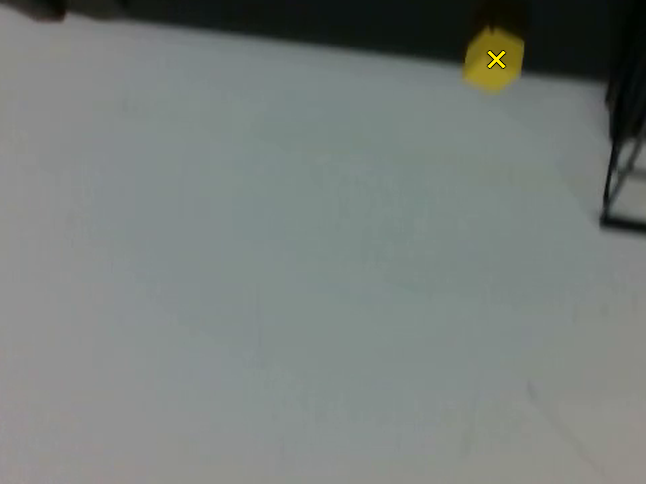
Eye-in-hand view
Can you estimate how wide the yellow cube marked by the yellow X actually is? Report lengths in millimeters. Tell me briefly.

The breadth of the yellow cube marked by the yellow X is about 50 millimeters.

